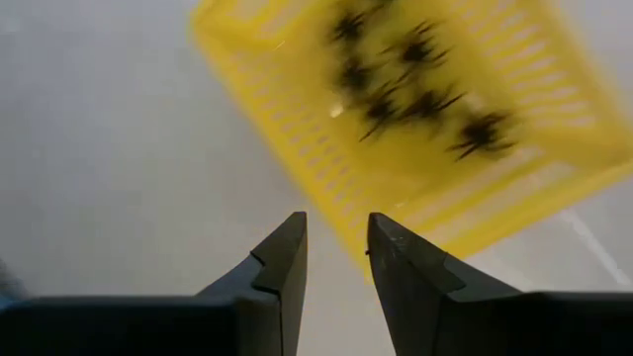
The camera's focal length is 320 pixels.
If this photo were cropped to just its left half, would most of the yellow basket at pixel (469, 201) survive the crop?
no
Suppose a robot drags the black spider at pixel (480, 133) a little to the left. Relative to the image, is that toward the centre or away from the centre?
toward the centre
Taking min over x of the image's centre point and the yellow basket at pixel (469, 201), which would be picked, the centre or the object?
the centre
